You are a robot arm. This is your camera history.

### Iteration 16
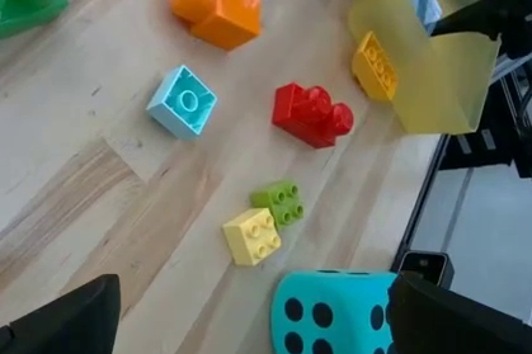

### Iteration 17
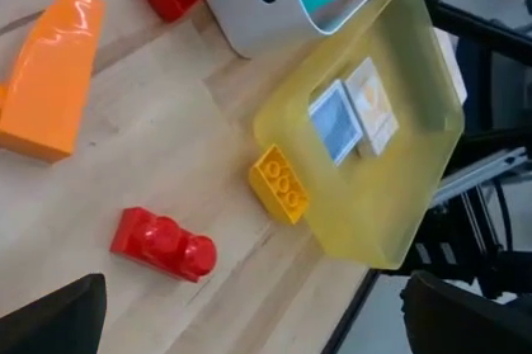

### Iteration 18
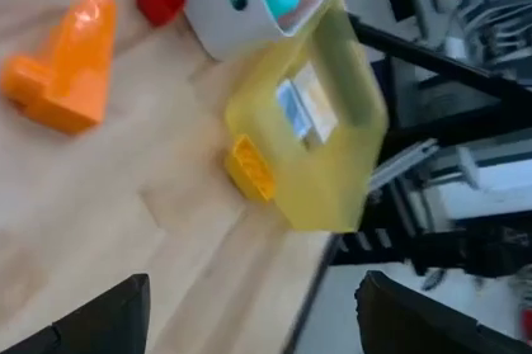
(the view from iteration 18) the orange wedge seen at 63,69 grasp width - 0.055 metres
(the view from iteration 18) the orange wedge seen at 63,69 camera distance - 0.248 metres
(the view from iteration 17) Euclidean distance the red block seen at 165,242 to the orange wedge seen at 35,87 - 0.112 metres
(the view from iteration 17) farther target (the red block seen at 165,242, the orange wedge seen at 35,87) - the red block
